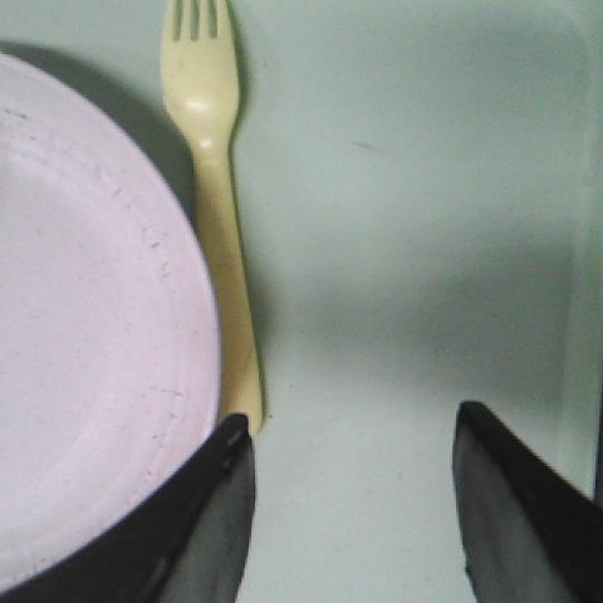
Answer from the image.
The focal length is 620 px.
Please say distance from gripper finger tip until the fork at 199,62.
15.1 centimetres

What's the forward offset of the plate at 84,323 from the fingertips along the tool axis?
9.6 centimetres

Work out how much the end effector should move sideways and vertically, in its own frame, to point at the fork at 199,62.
left by 5.5 centimetres and up by 6.8 centimetres

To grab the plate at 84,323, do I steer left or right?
left

